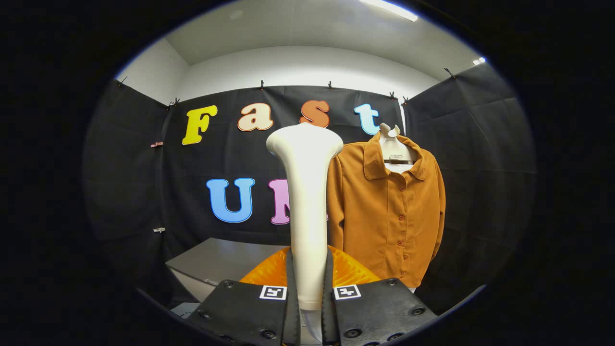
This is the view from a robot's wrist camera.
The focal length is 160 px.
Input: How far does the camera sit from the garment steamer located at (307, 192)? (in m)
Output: Estimated at 0.126 m.
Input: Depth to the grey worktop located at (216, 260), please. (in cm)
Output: Roughly 39.9 cm from the viewpoint.
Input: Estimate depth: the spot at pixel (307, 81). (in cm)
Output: It's 101.0 cm away.
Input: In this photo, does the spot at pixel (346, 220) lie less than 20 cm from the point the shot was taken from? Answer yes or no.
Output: no
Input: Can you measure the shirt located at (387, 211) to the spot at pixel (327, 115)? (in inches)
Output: They're about 34.0 in apart.
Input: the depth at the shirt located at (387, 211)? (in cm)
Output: About 41.5 cm from the camera.
